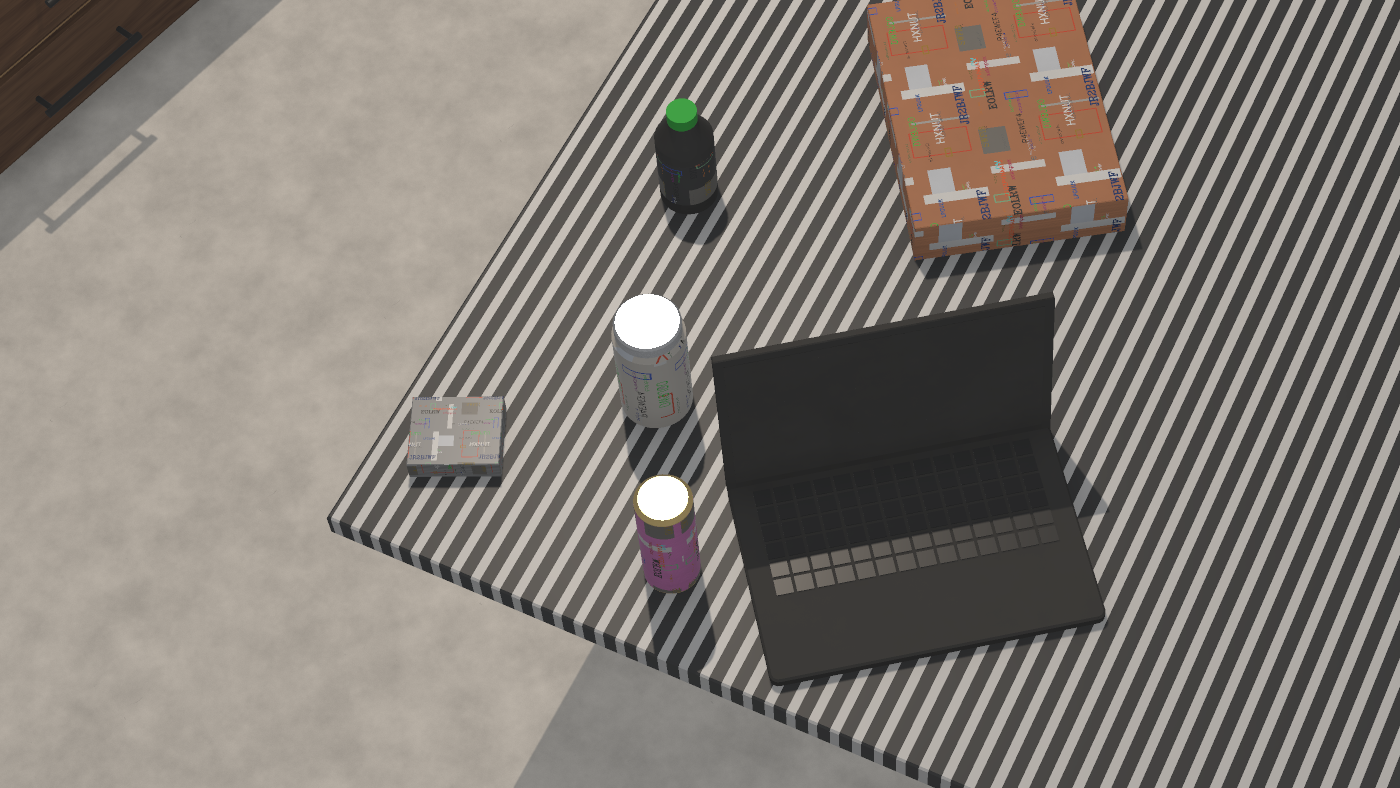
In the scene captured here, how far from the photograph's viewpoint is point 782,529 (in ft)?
8.375

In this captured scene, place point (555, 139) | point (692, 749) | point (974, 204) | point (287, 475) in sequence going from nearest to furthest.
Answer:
point (974, 204)
point (692, 749)
point (287, 475)
point (555, 139)

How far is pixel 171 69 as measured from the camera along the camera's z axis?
3.678 meters

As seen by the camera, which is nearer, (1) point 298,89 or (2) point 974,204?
(2) point 974,204

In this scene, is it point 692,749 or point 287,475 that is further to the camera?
point 287,475

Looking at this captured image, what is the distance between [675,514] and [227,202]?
1320mm

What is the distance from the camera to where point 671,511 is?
7.969ft

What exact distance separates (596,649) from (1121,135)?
2.870ft

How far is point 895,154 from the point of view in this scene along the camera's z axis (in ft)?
9.029

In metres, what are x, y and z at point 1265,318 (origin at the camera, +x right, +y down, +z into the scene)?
(0.542, -0.072, 2.659)

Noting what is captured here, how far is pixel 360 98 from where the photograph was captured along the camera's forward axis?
363.5cm

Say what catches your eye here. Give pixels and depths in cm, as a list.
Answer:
- can (667, 533): 243.7 cm
- box (456, 436): 261.2 cm

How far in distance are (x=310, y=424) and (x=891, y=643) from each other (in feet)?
3.652

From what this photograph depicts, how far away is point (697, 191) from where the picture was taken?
8.961 ft

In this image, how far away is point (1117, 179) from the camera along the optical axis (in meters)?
2.688

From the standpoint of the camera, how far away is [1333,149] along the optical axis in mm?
2760

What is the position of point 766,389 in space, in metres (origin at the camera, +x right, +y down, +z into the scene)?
(0.059, -0.004, 2.473)

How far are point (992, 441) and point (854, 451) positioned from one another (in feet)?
0.434
